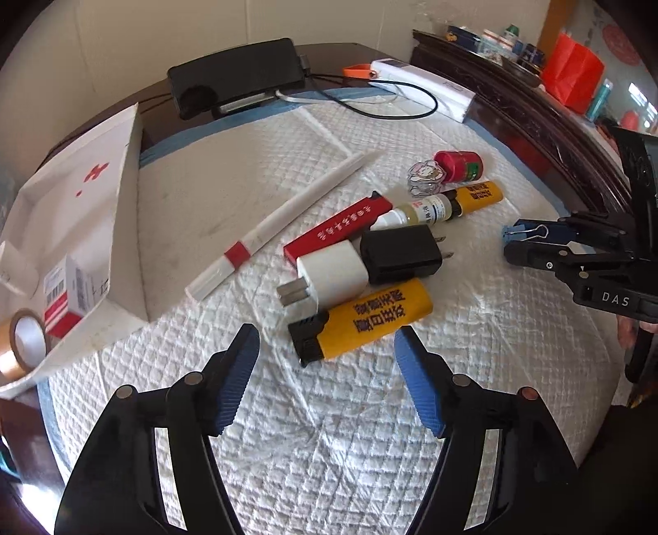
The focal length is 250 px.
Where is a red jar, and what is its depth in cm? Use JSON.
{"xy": [458, 166], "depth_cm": 17.3}
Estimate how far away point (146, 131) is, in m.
0.230
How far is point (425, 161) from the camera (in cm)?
19.0
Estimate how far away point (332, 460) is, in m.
0.098
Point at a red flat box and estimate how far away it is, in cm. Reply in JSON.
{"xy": [339, 228], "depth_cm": 14.9}
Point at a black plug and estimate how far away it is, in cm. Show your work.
Location: (401, 254)
Opposite edges: (397, 228), (405, 281)
Apparent size = √((405 − 397)² + (281 − 228)²) = 54 px
Real size ≈ 3.0 cm
Distance from the camera = focal length × real size ÷ apparent size = 250 × 3.0 ÷ 54 = 13.9 cm
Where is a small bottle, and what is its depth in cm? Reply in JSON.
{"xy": [424, 208], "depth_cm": 15.3}
